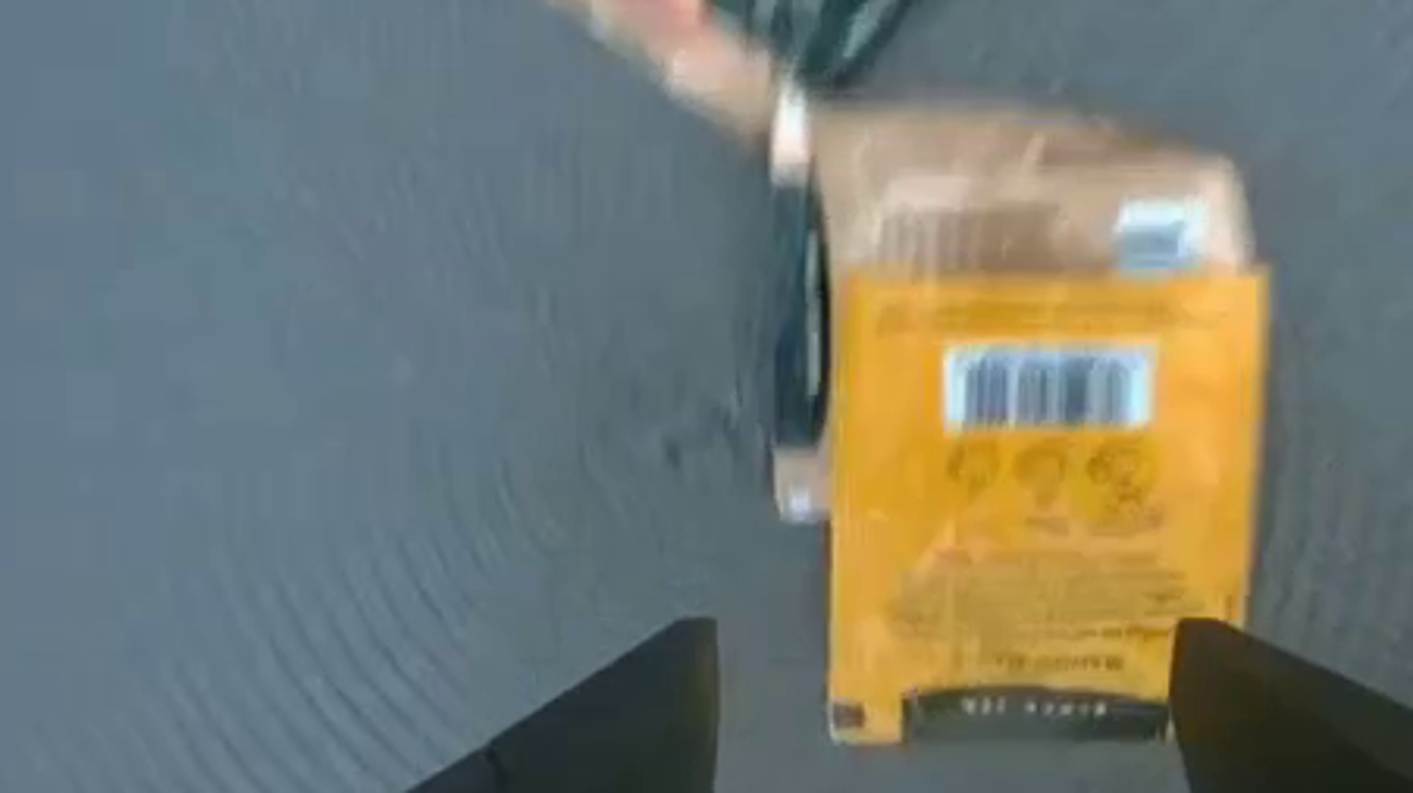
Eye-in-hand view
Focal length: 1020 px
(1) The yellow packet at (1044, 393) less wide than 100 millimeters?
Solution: yes
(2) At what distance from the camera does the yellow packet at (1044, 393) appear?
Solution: The range from the camera to the yellow packet at (1044, 393) is 152 millimeters.
